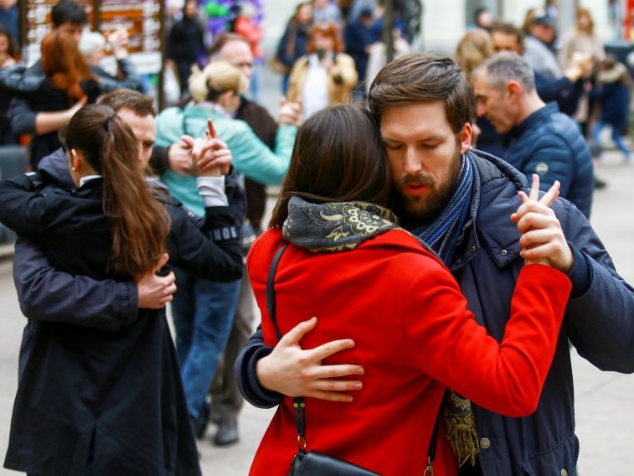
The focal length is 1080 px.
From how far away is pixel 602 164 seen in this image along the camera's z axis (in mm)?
15493

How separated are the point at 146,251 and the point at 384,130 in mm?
1512

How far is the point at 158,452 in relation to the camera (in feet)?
12.0

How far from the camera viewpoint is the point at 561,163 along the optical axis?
5.17 metres

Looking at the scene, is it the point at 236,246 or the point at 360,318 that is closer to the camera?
the point at 360,318

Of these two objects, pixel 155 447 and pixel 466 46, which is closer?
pixel 155 447

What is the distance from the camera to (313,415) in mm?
2332

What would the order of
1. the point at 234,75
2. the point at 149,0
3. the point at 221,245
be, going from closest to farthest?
the point at 221,245
the point at 234,75
the point at 149,0

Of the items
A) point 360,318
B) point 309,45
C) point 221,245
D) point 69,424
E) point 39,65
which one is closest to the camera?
point 360,318

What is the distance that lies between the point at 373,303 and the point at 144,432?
1.70m

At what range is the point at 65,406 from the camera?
355 cm

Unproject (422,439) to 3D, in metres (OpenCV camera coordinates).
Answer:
(0.22, 0.42, 2.26)

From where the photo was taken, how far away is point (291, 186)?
7.72 feet

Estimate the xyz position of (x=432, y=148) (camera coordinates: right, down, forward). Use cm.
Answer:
(25, -19, 235)

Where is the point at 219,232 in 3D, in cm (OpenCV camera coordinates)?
(-39, -2, 428)

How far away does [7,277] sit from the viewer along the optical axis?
29.3 ft

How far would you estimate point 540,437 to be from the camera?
2.36 meters

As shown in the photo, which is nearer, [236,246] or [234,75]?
[236,246]

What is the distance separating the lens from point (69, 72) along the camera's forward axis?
6.78 metres

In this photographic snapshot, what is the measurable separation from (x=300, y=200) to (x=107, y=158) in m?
1.45

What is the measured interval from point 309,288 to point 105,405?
5.27 feet

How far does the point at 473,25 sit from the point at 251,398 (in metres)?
17.4

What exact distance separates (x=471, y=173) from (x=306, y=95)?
29.5ft
